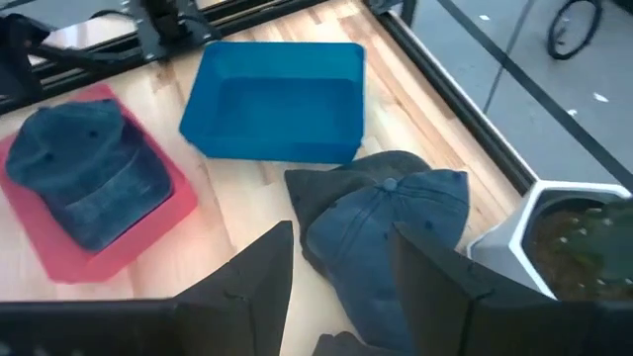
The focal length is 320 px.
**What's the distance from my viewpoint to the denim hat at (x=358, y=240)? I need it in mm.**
336 mm

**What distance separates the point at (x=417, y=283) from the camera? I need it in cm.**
8.4 cm

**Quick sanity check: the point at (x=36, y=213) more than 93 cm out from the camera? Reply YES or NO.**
NO

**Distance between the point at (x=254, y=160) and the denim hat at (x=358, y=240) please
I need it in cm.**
22.5 cm

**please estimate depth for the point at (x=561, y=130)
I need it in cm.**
148.4 cm

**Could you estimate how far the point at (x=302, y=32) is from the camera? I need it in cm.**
61.2 cm

